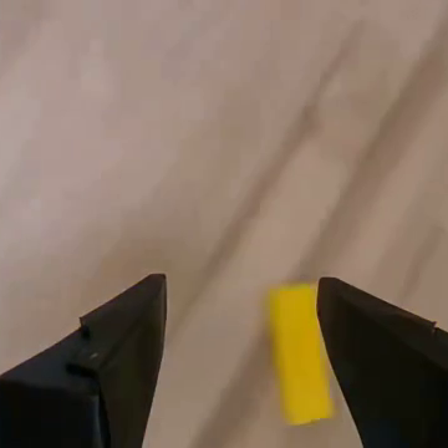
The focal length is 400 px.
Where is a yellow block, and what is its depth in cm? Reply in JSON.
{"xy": [306, 400], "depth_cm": 22.1}
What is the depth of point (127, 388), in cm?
7.3
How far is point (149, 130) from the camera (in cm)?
21.3
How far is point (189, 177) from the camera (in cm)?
21.9
